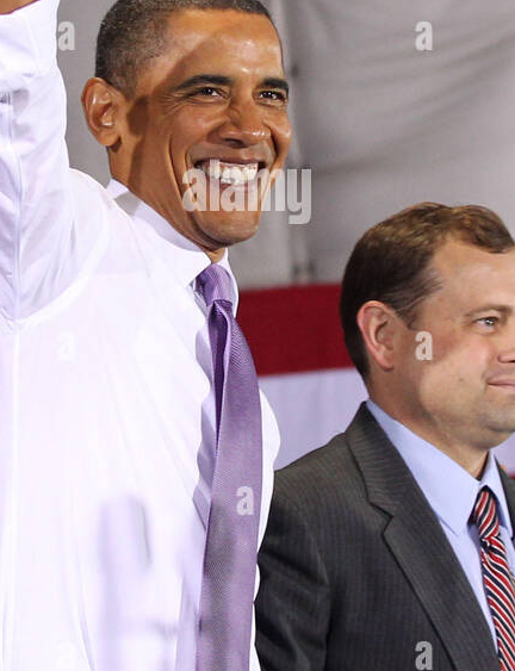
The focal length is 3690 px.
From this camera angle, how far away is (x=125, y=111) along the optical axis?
155 inches

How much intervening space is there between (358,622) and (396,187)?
5547mm

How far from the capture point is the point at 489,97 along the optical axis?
31.5ft

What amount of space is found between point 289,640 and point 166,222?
0.67m

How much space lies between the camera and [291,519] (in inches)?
174

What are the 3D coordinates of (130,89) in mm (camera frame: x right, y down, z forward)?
(-135, -262, 3920)

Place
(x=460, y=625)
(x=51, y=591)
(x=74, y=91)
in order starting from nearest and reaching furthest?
(x=51, y=591)
(x=460, y=625)
(x=74, y=91)

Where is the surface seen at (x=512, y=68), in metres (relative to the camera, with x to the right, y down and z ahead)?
(0.66, -0.69, 9.57)

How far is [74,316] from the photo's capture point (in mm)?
3537

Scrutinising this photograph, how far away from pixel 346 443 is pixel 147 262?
3.36 ft

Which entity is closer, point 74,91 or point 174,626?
point 174,626

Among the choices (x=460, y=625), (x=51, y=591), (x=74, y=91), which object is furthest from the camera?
(x=74, y=91)

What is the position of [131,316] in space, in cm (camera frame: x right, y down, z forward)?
(-12, -2, 361)

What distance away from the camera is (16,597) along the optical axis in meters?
3.38

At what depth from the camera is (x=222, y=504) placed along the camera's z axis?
11.6 feet

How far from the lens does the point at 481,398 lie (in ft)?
14.9

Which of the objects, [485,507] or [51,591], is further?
[485,507]

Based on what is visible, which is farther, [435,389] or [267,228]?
[267,228]

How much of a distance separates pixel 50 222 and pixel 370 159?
655 centimetres

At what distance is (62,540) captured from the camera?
341 cm

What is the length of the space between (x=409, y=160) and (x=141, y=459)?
6.30 m

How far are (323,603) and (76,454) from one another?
3.15 ft

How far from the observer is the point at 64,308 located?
3525mm
